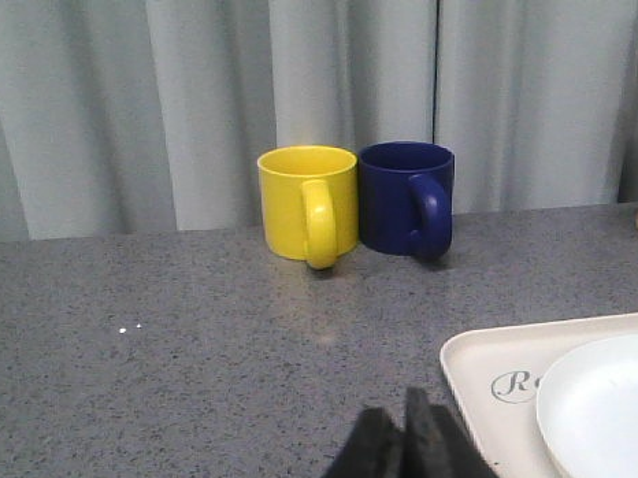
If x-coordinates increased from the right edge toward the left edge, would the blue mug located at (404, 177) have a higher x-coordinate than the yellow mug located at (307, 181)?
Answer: no
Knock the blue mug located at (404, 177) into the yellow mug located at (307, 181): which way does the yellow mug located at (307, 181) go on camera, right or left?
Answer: left
